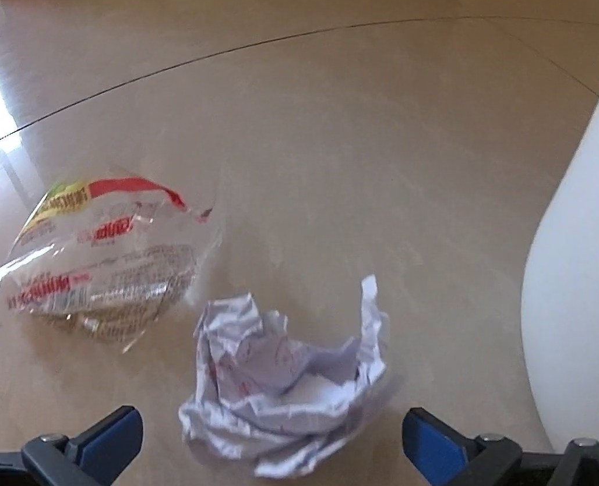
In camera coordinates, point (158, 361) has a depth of 158 millimetres.
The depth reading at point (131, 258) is 168 millimetres.
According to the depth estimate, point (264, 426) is 118 millimetres from the camera.
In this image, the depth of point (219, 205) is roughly 214 millimetres.
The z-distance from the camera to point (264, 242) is 201 millimetres.
